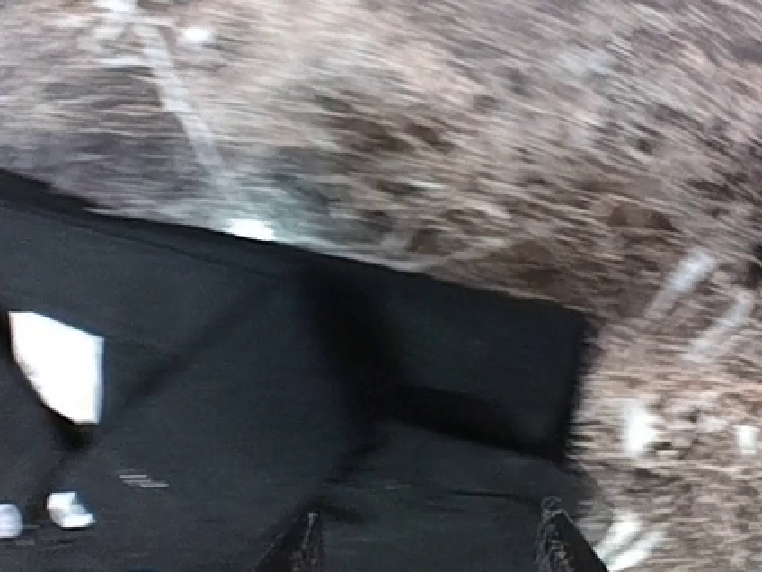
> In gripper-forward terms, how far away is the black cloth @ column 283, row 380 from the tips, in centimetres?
4.3 centimetres
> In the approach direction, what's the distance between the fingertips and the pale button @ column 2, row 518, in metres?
0.032 metres
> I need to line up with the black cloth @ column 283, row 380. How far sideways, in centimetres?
Left 3.3 centimetres
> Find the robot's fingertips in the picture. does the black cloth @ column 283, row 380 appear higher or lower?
Higher
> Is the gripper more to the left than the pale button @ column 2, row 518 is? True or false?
False
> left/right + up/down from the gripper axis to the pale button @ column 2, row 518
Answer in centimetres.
Left 13.8 centimetres; down 6.4 centimetres
